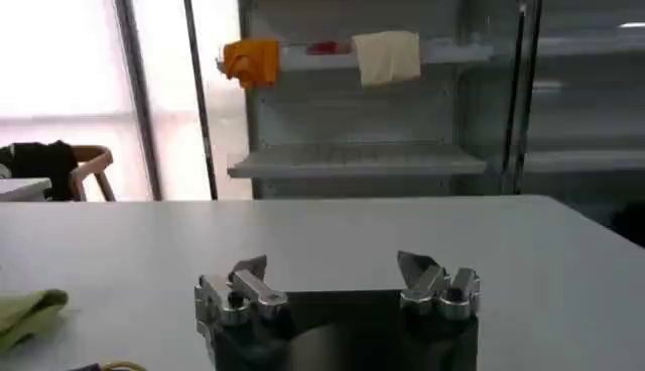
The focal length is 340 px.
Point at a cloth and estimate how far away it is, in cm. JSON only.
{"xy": [386, 49], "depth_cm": 104.0}
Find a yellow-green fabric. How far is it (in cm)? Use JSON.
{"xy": [30, 311], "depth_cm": 31.7}
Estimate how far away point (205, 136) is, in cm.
107.2
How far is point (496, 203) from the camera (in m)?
0.57
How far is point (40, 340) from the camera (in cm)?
29.5
